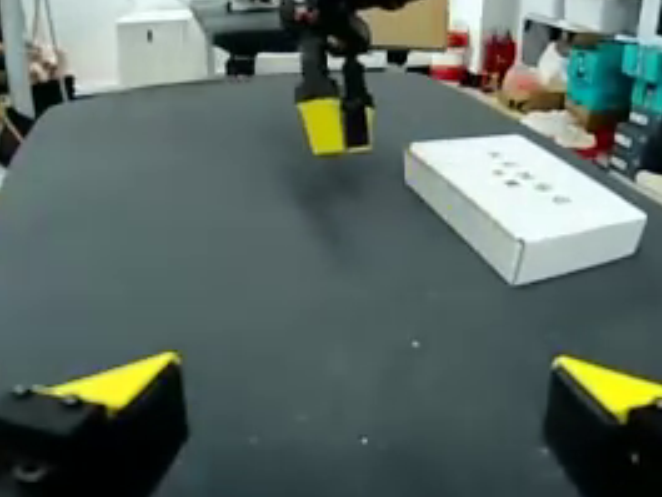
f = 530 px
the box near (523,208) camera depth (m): 0.40
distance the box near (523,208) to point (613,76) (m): 2.52
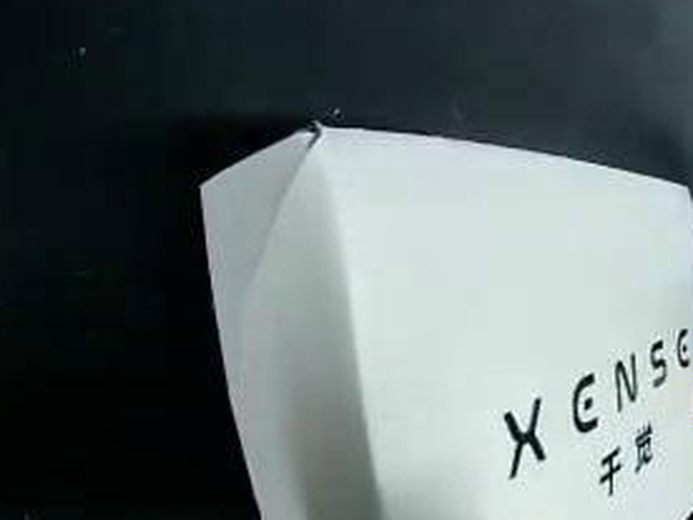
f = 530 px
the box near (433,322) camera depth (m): 0.09
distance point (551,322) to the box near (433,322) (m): 0.04
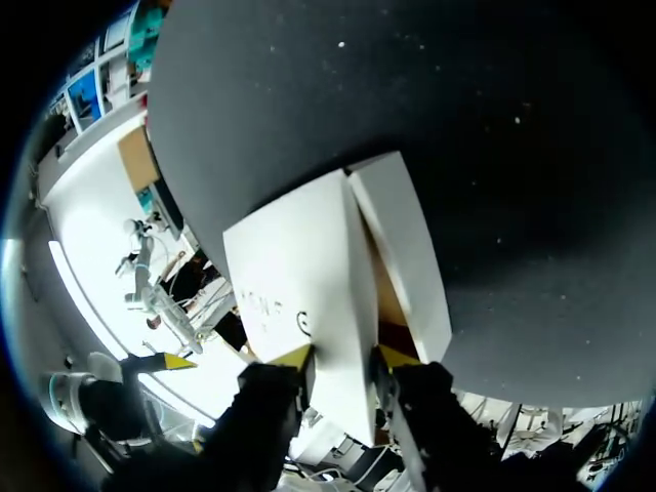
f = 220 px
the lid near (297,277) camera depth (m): 0.11
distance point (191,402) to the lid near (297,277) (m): 3.89
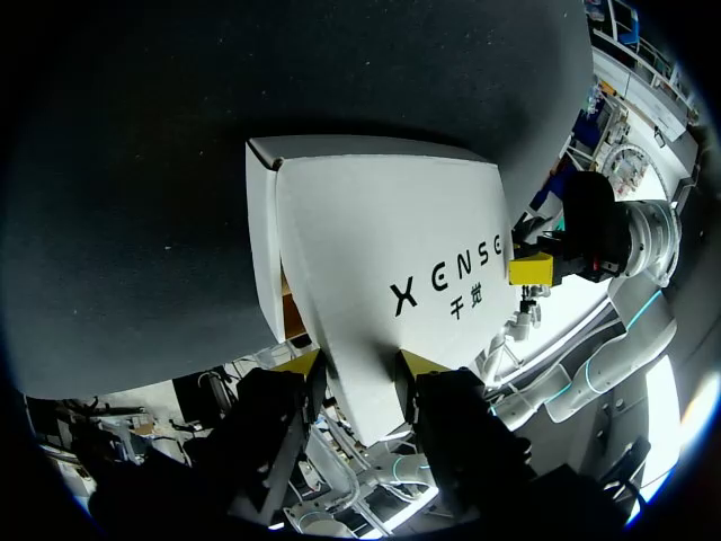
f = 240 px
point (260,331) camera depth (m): 0.23
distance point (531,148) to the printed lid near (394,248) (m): 0.36
